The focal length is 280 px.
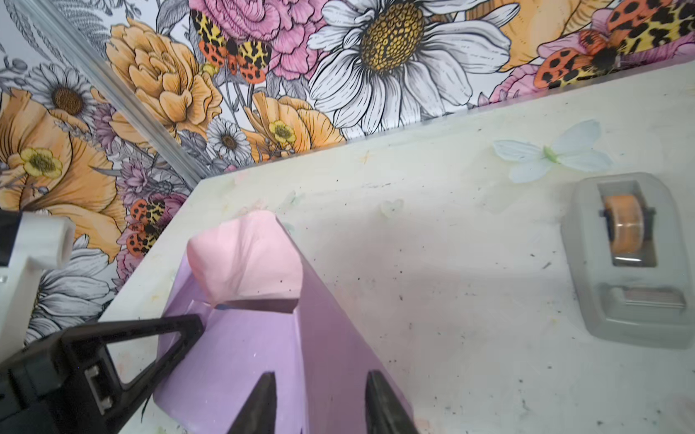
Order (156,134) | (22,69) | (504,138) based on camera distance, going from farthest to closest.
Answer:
1. (156,134)
2. (22,69)
3. (504,138)

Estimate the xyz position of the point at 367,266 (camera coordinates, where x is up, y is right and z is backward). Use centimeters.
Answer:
(-5.9, 2.3, -34.9)

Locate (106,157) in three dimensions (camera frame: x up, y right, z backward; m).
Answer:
(0.132, -0.576, -0.614)

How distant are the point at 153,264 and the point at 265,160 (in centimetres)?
34.7

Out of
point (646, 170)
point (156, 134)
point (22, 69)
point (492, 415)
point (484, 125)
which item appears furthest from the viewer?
point (156, 134)

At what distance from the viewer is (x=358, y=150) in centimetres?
52.8

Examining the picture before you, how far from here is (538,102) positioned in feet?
1.374

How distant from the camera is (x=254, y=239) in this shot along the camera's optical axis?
187 millimetres

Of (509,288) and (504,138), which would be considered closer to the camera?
(509,288)

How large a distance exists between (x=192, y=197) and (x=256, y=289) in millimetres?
621

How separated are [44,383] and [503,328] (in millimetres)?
315

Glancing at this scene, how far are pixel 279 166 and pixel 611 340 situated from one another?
0.556 meters

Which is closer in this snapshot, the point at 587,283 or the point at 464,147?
the point at 587,283

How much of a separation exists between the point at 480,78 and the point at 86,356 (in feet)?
1.815

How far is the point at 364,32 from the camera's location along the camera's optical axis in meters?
0.448

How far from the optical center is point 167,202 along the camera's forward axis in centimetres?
73.3

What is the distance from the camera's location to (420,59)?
0.459 m

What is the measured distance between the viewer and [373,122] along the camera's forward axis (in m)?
0.560

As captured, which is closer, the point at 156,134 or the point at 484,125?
the point at 484,125

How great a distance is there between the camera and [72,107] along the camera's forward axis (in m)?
0.564

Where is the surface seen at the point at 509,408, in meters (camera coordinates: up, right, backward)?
(-0.135, 0.121, -0.217)

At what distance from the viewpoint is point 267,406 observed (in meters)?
0.073

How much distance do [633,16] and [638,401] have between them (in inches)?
16.13
